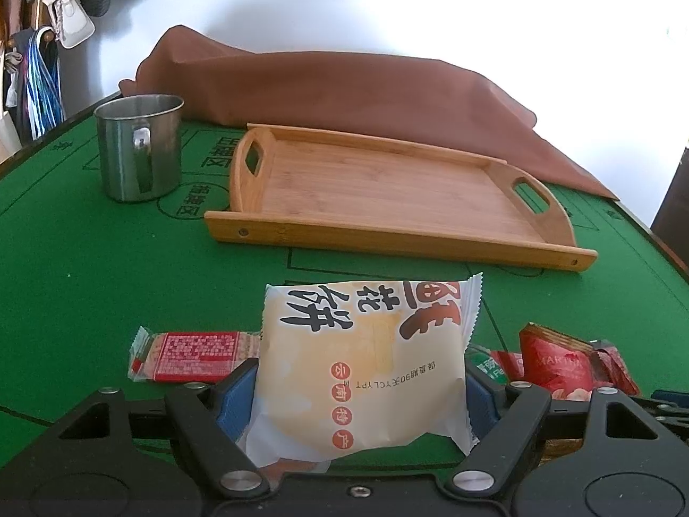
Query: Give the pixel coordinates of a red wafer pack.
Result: (192,356)
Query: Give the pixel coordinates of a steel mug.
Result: (141,146)
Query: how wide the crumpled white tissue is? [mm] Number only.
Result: not in this picture
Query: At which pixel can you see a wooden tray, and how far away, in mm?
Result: (393,189), 433 mm
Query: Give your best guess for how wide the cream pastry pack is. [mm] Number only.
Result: 76
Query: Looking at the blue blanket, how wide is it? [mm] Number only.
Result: no blue blanket visible
